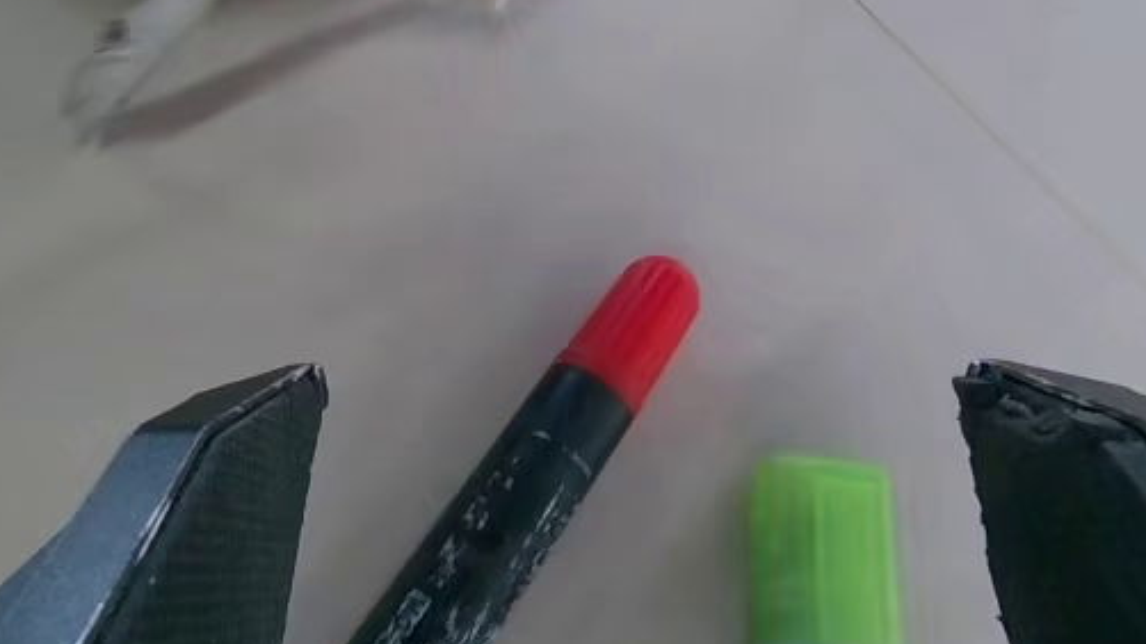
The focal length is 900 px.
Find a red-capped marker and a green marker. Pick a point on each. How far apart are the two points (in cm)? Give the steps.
Red-capped marker: at (503, 519), depth ≈ 13.6 cm
Green marker: at (825, 640), depth ≈ 14.4 cm
Gap across the image ≈ 5.5 cm
Depth gap = 14.4 - 13.6 = 0.8 cm
Total distance = √(gap across the image² + depth gap²) = √(5.5² + 0.8²) = 5.6 cm
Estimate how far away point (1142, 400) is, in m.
0.078
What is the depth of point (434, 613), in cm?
12.9
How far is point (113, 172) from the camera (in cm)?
15.5
